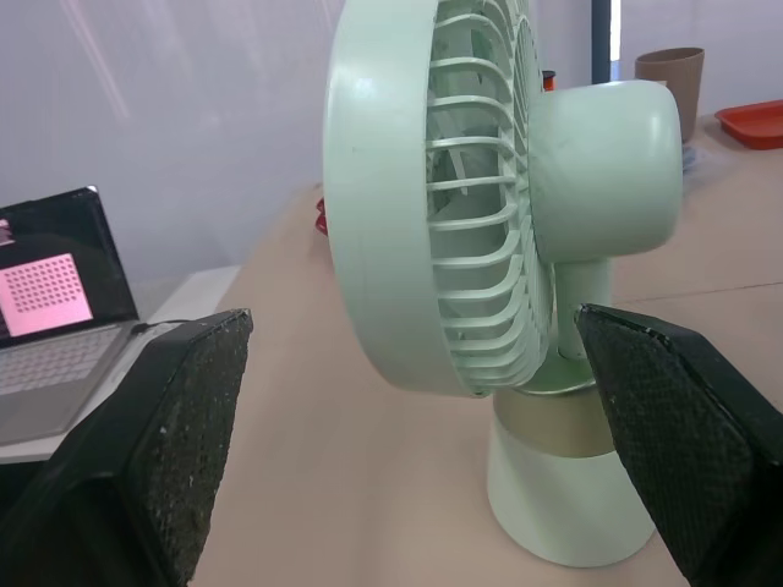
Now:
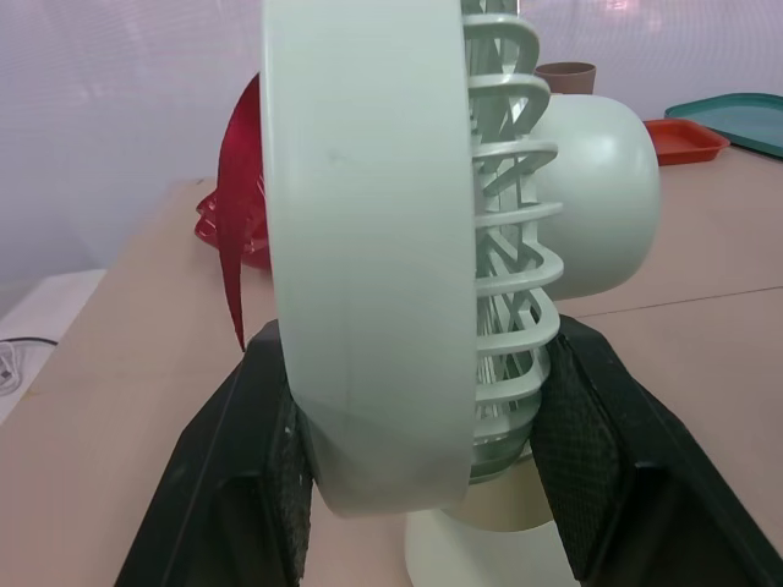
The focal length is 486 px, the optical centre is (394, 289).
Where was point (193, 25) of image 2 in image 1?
[313, 48]
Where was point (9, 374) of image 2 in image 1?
hidden
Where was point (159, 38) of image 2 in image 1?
[284, 63]
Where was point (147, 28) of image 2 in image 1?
[275, 56]
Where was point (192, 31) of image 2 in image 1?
[312, 54]
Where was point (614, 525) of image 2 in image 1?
on the gripper
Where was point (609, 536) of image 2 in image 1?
on the gripper
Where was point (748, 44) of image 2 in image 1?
out of view
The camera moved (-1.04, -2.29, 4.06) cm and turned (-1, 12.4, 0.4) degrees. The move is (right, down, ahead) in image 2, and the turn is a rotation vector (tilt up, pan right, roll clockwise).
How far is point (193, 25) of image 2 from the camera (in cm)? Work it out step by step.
Match in image 1: (313, 48)
Lens distortion: small
Corrected for the turn = (313, 48) rotated by (1, -12.4, -0.4) degrees = (196, 23)
Disparity in x = 196 − 193 = 3 px, too small to triangulate
Estimated depth ≈ 69.9 cm
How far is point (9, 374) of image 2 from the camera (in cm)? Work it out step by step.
Match in image 1: hidden, so can't triangulate
Estimated depth ≈ 52.3 cm
